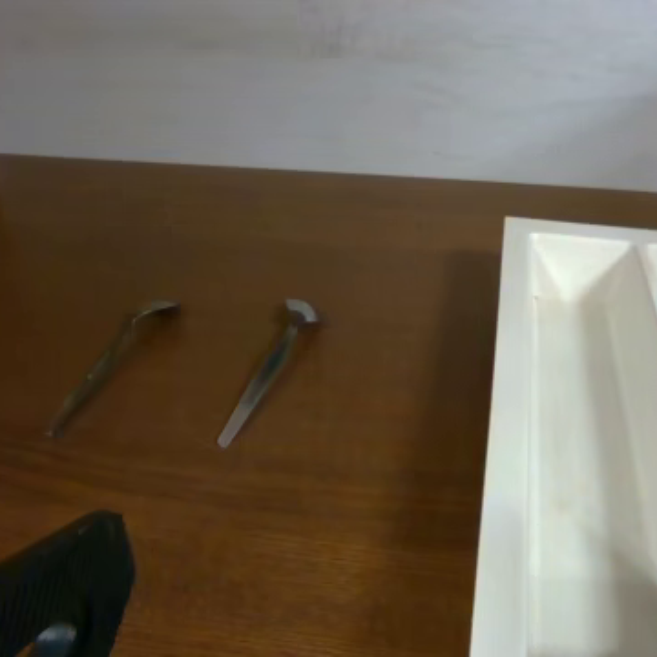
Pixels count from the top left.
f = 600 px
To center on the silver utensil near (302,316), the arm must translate left.
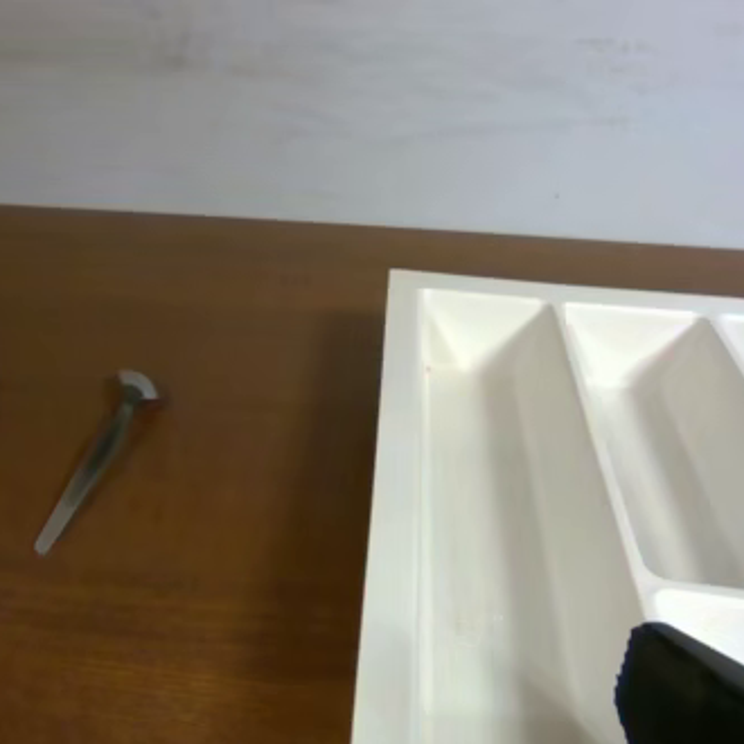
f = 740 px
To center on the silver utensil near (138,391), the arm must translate left.
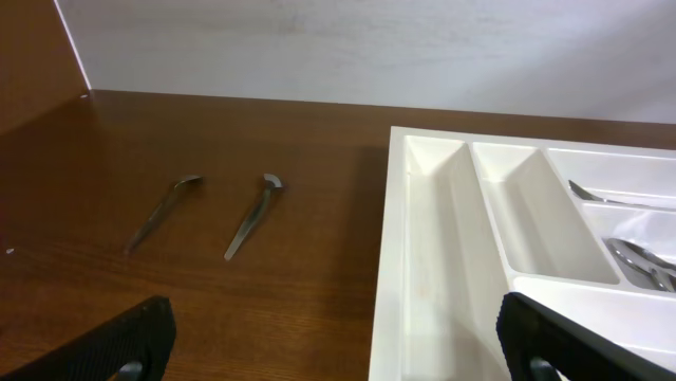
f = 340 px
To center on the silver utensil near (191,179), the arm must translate left.
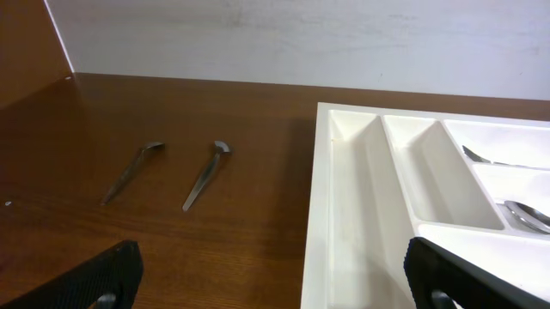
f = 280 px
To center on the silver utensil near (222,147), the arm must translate left.
